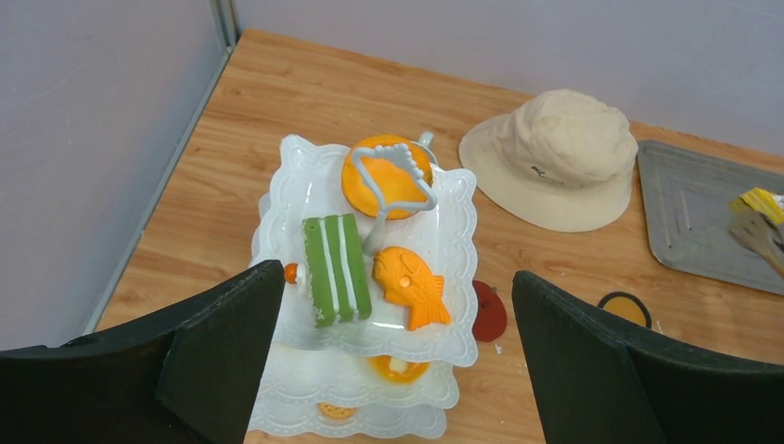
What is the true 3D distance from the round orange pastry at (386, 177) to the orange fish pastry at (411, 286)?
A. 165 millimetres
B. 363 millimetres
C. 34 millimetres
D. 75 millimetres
D.
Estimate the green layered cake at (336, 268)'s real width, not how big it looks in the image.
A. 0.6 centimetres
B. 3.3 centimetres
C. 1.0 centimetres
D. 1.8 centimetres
B.
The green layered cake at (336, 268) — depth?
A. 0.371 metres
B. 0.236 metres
B.
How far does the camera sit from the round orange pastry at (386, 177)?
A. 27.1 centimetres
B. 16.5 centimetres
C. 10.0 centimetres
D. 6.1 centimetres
A.
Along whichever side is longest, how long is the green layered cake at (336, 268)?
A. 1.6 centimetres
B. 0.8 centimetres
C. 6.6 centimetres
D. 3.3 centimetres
C.
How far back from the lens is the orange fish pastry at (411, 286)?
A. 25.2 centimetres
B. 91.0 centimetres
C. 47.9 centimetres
A.
